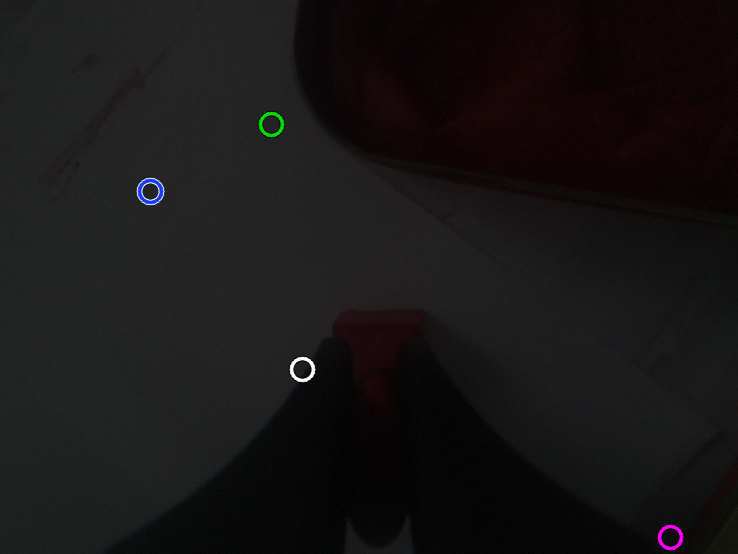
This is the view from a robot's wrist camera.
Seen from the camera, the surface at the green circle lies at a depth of 0.14m.
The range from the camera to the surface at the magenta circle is 0.14m.
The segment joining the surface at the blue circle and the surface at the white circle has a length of 0.06m.
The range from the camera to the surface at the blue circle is 0.14m.
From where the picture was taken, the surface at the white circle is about 0.14m away.
